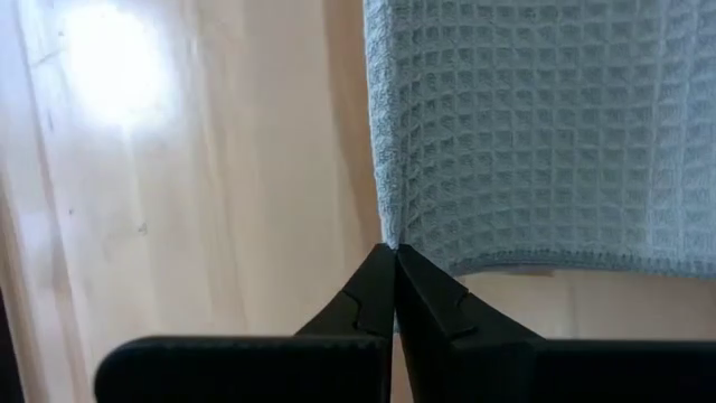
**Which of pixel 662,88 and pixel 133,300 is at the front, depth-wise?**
pixel 662,88

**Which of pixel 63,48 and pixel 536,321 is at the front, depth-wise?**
pixel 536,321

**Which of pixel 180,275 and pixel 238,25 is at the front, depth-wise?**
pixel 238,25

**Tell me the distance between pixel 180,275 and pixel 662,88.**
9.8 inches

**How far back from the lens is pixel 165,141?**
8.2 inches

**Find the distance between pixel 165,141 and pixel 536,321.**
8.4 inches

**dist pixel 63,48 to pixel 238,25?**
5.5 inches

